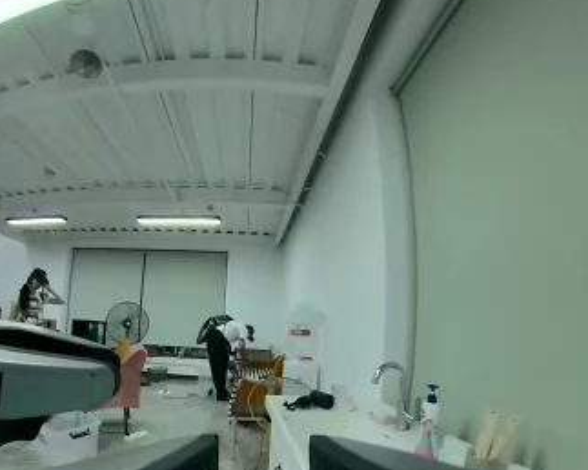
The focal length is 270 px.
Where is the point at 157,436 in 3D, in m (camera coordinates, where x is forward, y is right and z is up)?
(1.978, -1.295, -1.892)

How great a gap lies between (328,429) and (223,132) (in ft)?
8.624

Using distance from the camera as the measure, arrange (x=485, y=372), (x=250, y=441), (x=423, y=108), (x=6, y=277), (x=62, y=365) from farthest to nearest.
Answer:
(x=6, y=277), (x=250, y=441), (x=423, y=108), (x=485, y=372), (x=62, y=365)

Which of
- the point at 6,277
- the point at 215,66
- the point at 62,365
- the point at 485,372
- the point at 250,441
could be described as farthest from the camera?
the point at 6,277

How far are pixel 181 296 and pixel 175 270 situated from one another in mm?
473

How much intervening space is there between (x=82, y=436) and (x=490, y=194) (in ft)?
9.303

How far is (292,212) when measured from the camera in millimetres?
4009

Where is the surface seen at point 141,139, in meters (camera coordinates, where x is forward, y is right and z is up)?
(2.622, -1.545, 1.054)

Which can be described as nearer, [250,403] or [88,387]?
[88,387]

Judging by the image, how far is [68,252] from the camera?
13.961ft

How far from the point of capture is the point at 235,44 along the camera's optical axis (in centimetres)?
175.3

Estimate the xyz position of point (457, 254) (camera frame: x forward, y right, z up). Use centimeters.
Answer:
(106.3, 66.8, -5.6)

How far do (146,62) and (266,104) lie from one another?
1008 mm

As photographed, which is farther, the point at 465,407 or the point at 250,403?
the point at 250,403

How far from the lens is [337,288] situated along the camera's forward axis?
2.013 m

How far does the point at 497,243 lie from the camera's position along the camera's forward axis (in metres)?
0.868

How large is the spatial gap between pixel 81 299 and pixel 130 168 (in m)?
2.939

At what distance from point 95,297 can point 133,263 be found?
0.999 metres

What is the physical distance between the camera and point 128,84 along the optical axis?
1.701 metres

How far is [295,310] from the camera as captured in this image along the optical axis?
7.717 ft

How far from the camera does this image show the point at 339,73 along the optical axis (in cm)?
178.1

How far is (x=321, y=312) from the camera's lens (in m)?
2.289

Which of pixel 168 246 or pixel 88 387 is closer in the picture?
pixel 88 387
